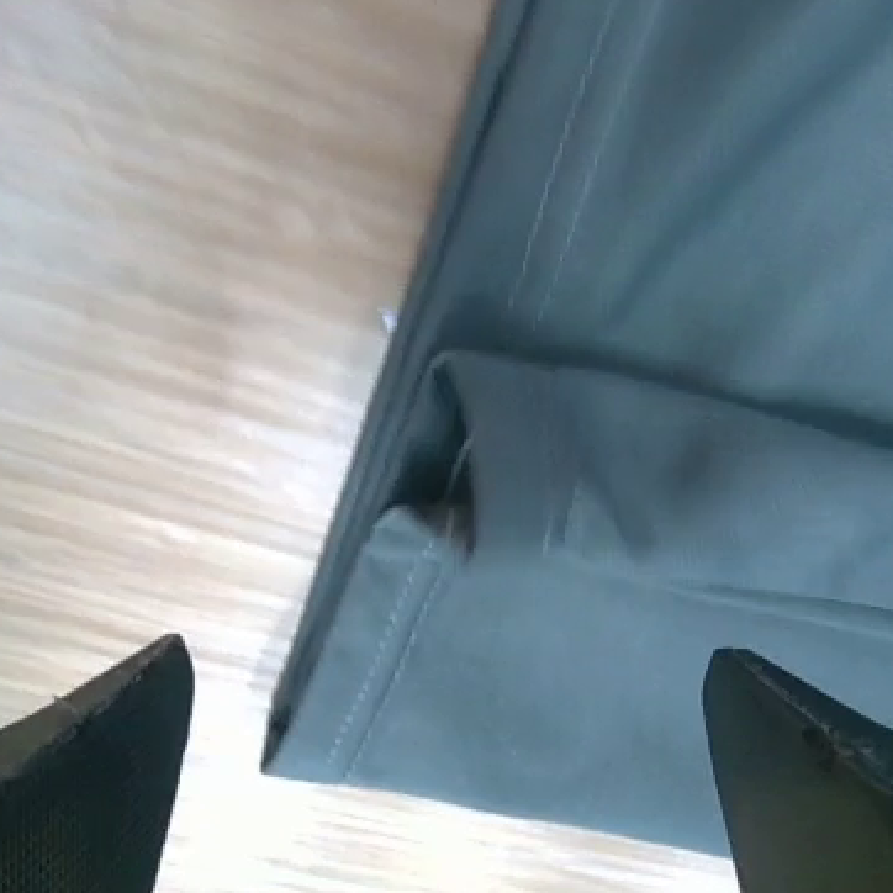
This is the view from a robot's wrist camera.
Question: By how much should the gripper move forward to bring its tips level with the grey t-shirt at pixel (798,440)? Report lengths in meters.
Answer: 0.059 meters or so.

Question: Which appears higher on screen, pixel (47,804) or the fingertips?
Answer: The fingertips are higher in the photo.

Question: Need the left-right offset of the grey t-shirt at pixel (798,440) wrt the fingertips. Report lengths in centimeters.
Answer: Roughly 6.8 centimeters to the right.

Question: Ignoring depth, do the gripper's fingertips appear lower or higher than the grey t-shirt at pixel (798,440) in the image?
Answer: The gripper's fingertips are lower in the image.

